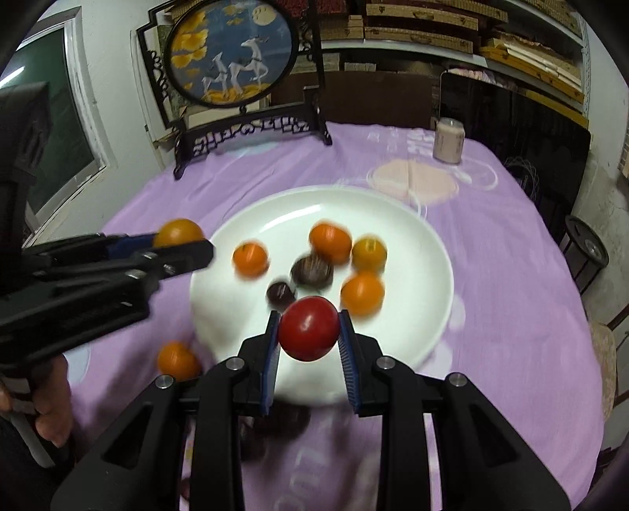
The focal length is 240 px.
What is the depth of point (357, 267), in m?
0.24
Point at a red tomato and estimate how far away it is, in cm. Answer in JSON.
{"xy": [309, 330], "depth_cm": 10.0}
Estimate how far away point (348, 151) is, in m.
0.48
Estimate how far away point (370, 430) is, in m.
0.14
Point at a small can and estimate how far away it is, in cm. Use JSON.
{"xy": [451, 132], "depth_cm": 37.3}
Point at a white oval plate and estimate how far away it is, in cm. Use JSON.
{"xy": [230, 307], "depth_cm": 22.6}
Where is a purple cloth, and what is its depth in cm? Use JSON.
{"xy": [505, 330], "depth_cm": 17.4}
